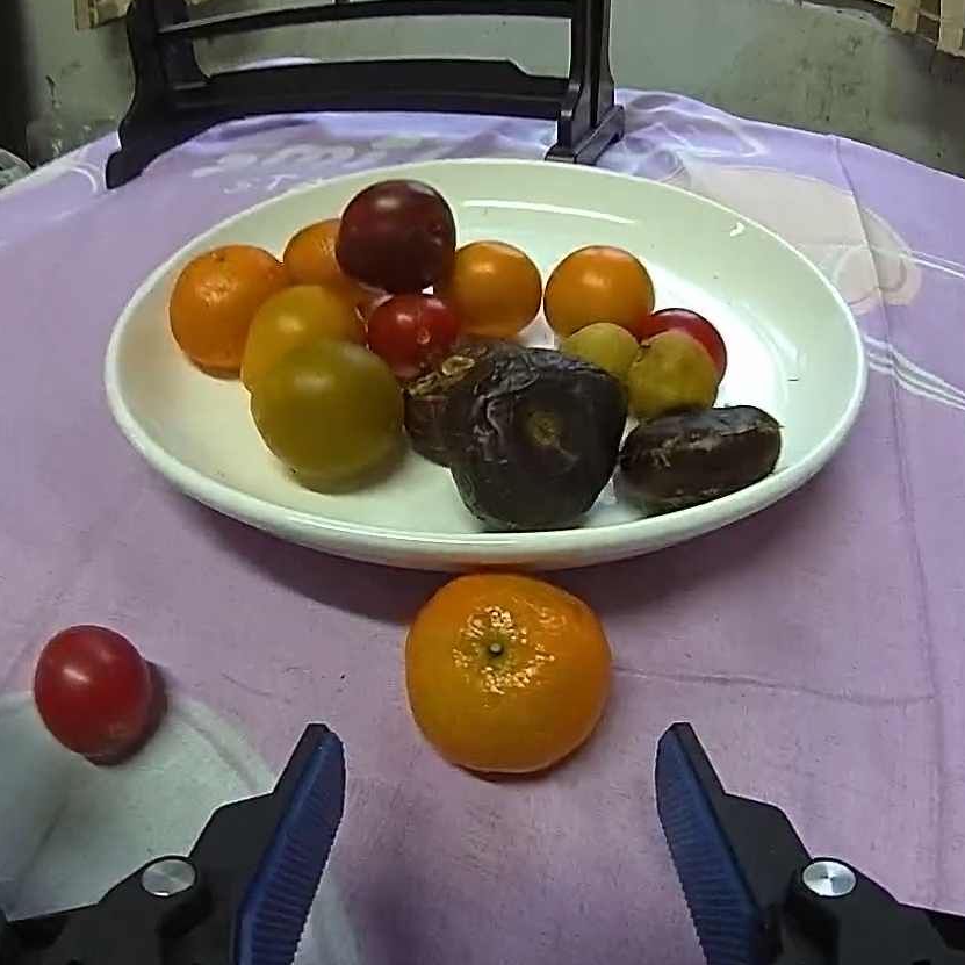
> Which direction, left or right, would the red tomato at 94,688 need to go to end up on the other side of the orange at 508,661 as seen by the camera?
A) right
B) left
A)
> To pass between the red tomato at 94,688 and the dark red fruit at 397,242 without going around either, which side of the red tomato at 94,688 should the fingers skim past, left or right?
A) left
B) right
B)
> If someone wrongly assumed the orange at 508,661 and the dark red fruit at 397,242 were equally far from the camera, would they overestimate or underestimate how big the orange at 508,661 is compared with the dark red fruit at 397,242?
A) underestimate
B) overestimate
B)
